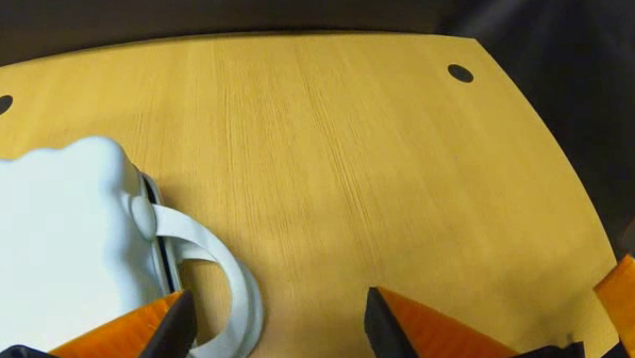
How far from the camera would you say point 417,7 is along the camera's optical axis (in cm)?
56.9

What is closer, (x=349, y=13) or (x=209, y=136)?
(x=209, y=136)

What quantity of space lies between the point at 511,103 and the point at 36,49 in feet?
2.974

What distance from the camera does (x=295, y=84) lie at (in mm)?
490

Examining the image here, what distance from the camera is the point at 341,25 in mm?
574

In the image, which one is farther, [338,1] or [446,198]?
[338,1]

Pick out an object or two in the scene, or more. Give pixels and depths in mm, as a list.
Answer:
- yellow table (339, 145): 438 mm

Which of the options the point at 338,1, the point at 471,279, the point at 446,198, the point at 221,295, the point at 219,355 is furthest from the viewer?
the point at 338,1

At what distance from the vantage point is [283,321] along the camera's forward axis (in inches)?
12.05

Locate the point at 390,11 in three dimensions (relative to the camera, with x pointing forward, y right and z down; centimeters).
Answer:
(56.6, 14.8, -35.8)

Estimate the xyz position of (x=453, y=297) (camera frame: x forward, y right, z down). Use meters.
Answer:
(0.345, 0.157, 0.153)

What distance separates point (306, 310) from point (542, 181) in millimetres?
429

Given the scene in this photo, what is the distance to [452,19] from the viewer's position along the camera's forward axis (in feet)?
2.024

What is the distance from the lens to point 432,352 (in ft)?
0.313

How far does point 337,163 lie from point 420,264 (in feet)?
0.562

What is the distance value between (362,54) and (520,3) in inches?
18.63

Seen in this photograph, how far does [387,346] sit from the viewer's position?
0.369 feet

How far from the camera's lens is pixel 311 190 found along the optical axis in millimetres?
395
